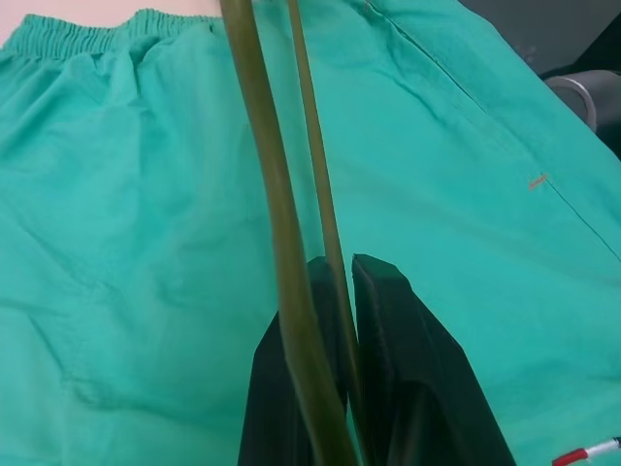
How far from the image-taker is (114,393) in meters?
0.14

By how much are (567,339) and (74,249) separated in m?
0.20

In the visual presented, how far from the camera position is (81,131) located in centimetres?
19.8

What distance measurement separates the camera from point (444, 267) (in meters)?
0.14

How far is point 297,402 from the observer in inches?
2.42

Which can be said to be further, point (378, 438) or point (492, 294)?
point (492, 294)

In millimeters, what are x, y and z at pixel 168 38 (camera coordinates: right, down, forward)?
(-82, -112, 215)

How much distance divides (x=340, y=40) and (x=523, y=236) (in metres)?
0.13

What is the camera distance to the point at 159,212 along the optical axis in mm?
170

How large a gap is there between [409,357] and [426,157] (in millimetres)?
120

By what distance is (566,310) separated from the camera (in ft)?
0.41

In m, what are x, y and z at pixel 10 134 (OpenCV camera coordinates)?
(-0.167, -0.056, 0.209)

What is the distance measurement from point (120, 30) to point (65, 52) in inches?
1.45

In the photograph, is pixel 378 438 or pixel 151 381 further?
pixel 151 381

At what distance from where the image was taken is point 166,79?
0.643 ft

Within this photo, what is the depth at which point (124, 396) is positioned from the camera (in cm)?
13.9

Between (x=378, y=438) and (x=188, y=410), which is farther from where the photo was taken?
(x=188, y=410)
